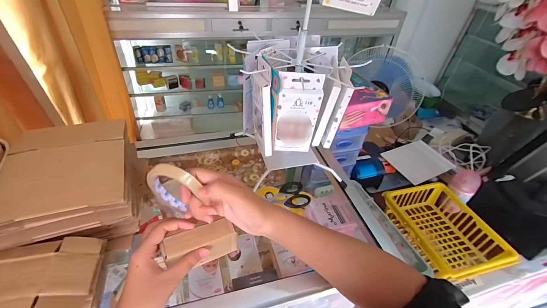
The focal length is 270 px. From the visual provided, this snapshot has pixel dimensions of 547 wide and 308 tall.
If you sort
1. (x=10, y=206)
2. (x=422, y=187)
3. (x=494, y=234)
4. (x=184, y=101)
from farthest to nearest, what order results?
1. (x=184, y=101)
2. (x=422, y=187)
3. (x=494, y=234)
4. (x=10, y=206)

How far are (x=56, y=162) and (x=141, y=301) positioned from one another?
0.795 ft

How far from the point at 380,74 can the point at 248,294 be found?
1328 mm

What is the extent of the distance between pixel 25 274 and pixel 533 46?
1.191m

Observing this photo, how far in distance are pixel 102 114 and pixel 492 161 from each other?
5.109 ft

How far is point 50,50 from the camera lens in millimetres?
871

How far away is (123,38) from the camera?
1.591 m

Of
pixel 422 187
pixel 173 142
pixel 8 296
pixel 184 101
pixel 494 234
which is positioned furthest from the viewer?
pixel 184 101

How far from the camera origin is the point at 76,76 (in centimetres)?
103.9

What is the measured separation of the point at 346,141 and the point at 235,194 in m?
0.472

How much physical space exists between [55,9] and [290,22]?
1244 millimetres

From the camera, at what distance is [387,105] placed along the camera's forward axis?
25.15 inches

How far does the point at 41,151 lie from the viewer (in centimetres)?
38.6

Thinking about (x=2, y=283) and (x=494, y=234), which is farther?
(x=494, y=234)

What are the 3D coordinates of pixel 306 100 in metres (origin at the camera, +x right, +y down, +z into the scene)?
(0.048, -0.078, 0.394)

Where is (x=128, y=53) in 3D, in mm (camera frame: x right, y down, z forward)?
(-1022, -706, 1819)

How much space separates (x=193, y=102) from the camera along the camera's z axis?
1918mm

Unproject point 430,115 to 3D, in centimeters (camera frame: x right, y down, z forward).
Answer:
(139.2, -34.3, 244.7)

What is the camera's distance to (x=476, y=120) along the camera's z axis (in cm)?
237.3

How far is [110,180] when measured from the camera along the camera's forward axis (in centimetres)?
37.1

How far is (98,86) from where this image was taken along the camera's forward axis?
126.8cm

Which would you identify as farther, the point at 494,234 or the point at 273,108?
the point at 494,234

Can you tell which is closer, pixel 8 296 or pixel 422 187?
pixel 8 296
